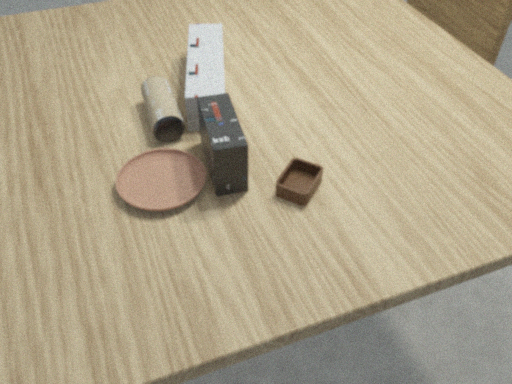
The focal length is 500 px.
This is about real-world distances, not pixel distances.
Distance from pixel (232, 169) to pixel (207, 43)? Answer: 0.335 m
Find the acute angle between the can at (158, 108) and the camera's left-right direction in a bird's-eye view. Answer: 72 degrees
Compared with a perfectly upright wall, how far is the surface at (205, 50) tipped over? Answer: 90 degrees
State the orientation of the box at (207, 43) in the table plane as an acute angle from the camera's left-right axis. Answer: 86 degrees
